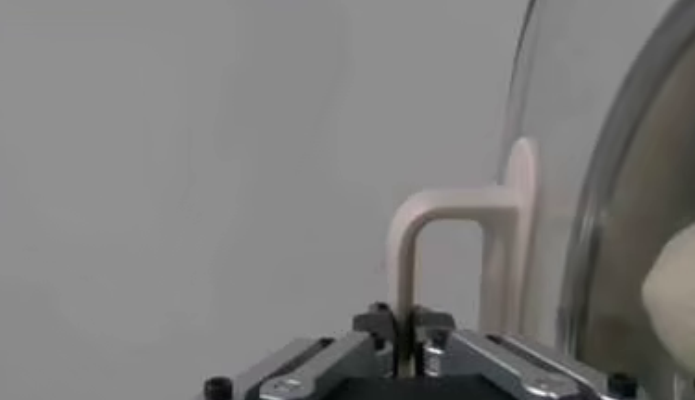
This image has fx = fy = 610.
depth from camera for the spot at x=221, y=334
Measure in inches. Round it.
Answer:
21 inches
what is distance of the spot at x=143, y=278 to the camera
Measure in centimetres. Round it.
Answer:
53 centimetres
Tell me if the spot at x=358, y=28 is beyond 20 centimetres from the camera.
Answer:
yep
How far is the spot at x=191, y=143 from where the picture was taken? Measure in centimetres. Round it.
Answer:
51 centimetres
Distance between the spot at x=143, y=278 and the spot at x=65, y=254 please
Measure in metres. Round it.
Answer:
0.07 metres
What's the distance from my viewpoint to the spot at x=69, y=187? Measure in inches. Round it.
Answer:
21 inches
